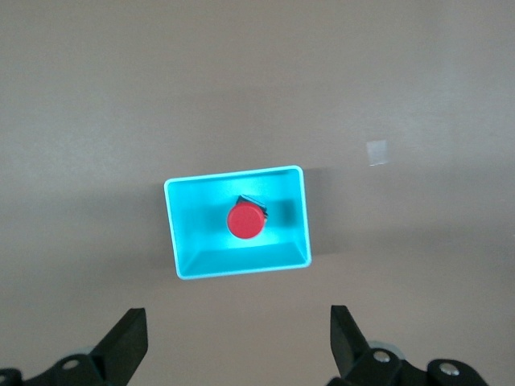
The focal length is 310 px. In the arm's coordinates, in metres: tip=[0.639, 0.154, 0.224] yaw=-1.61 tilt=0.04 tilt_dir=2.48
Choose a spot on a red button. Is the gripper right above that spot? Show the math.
Red button: pixel (245, 219)
Going straight down, the gripper lands at: (254, 236)
Error right in the picture ≈ -0.009 m
Error up in the picture ≈ 0.019 m
Picture right, in the arm's axes = (cos(yaw), sin(yaw)) = (cos(-1.61), sin(-1.61)) = (-0.039, -0.999)
Picture up, in the arm's axes = (-sin(yaw), cos(yaw)) = (0.999, -0.039)
Move = error right × picture right + error up × picture up = -0.009 × (-0.039, -0.999) + 0.019 × (0.999, -0.039) = (0.019, 0.008) m
Goal = tip + move = (0.639, 0.154) + (0.019, 0.008) = (0.658, 0.162) m
Length of the move = √(0.019² + 0.008²) = 0.021 m
Lined up (within 0.02 m)? 0.021 ≥ 0.02, so no
